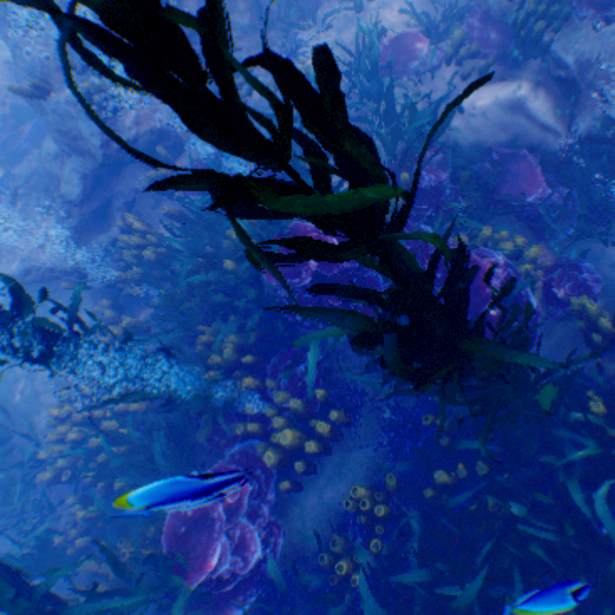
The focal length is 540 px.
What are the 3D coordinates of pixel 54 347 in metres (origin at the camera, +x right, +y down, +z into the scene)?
(-2.22, 0.31, 5.08)

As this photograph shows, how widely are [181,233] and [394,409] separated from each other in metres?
4.12

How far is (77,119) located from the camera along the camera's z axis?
331 inches

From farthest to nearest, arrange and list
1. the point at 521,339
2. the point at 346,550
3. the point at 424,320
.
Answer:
the point at 346,550 → the point at 521,339 → the point at 424,320

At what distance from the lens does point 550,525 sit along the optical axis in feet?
16.6

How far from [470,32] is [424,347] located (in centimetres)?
705

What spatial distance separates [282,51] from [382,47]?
1.99 metres

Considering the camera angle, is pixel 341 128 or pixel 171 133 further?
pixel 171 133

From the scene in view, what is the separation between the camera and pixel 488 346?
112 inches

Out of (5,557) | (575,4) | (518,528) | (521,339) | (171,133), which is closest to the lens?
(521,339)

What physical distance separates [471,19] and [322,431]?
684 centimetres

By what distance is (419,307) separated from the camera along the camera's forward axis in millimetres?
2613

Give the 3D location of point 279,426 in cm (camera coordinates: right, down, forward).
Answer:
(-30, 134, 658)

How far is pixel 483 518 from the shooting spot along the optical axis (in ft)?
18.5

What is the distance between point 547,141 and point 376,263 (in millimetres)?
5649

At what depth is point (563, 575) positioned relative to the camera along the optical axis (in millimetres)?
5216

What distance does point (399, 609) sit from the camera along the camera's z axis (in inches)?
224

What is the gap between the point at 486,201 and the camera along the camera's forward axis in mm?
7142

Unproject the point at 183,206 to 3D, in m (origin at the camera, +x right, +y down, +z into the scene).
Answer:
(-2.10, -1.77, 9.27)

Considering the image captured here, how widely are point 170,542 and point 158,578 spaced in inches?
28.4

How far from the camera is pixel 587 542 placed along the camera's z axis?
5.04m

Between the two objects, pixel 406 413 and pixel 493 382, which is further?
pixel 406 413
